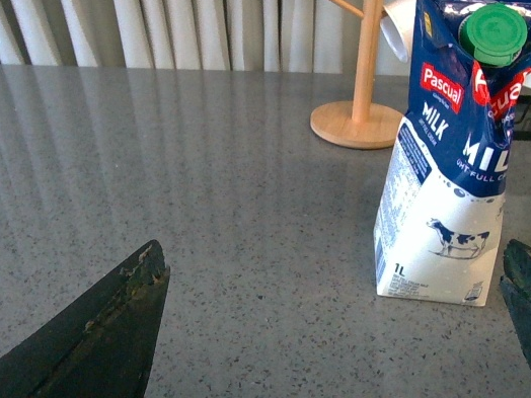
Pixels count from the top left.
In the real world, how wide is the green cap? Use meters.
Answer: 0.030 m
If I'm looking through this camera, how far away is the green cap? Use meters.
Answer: 0.200 m
